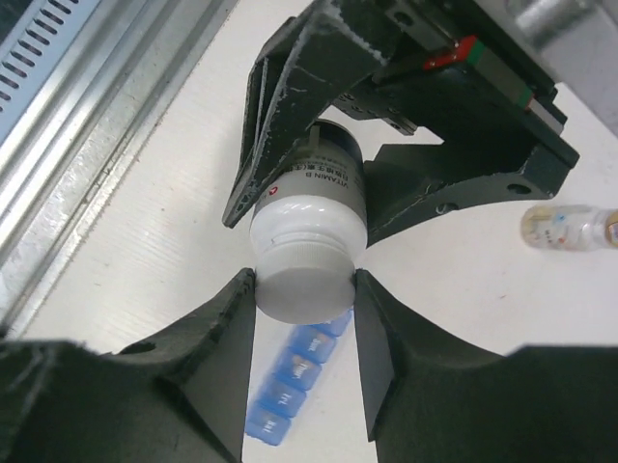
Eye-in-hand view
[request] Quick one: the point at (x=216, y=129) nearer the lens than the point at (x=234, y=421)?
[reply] nope
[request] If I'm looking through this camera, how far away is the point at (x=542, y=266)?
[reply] 0.449m
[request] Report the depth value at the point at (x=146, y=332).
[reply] 0.329m
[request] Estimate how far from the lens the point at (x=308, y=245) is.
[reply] 0.140m
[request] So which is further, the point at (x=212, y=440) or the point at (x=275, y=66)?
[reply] the point at (x=275, y=66)
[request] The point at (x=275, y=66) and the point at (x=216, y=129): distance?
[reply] 0.199m
